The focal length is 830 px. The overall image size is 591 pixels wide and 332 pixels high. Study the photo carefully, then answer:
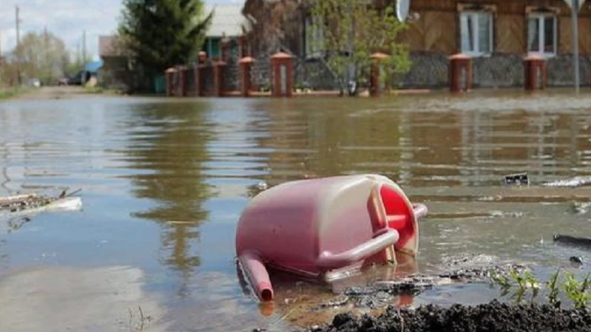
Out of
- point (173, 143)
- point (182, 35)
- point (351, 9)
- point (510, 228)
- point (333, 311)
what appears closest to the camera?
point (333, 311)

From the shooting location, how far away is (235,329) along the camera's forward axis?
2810mm

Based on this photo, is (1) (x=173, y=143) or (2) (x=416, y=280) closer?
(2) (x=416, y=280)

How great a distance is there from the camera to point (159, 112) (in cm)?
1833

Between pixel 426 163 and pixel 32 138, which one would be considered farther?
pixel 32 138

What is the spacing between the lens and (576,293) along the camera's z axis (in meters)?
2.82

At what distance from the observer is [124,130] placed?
12.7 m

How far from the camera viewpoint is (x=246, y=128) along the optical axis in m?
12.2

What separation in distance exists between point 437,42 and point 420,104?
12209 mm

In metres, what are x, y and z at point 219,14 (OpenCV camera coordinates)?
(-6.51, -13.05, 71.25)

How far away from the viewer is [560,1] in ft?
103

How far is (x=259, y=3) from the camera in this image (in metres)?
33.7

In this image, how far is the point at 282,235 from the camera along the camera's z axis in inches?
140

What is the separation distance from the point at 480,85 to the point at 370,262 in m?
26.6

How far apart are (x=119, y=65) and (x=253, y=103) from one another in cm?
3799

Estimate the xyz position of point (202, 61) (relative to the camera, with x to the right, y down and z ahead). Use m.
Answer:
(-4.05, -4.52, 36.15)

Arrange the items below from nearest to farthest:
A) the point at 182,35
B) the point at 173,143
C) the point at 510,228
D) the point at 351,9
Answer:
the point at 510,228, the point at 173,143, the point at 351,9, the point at 182,35

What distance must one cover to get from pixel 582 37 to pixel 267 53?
12.3 m

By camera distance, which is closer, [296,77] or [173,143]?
[173,143]

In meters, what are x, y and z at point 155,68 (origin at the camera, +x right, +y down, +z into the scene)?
(-7.61, -5.30, 45.22)

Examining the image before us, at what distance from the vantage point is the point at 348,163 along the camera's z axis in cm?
714

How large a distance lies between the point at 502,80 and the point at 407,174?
80.4 feet

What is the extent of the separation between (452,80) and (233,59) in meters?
9.89
